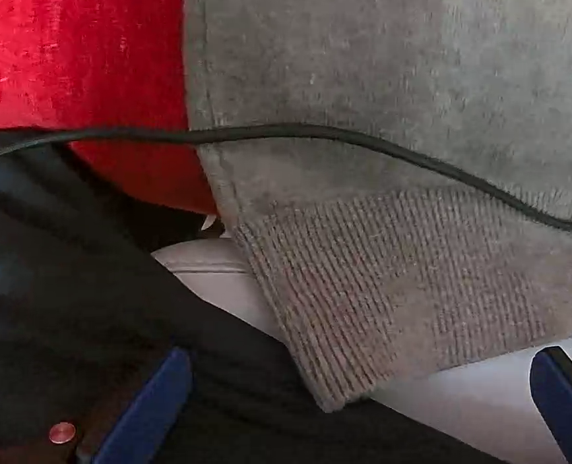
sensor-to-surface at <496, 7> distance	3.5 inches.
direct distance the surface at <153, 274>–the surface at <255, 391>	2.1 inches.
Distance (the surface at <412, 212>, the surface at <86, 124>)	4.7 inches.
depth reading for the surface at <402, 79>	4.3 inches.
